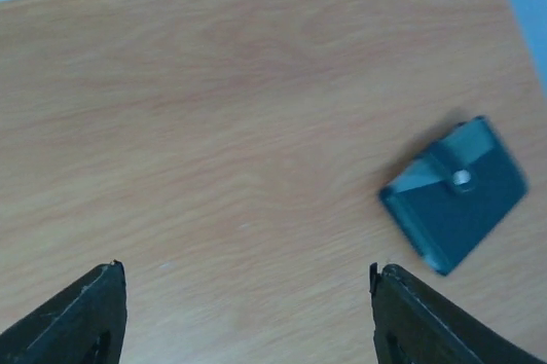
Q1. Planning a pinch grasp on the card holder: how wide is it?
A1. About 7.7 cm.

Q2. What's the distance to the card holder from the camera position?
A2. About 29.3 cm.

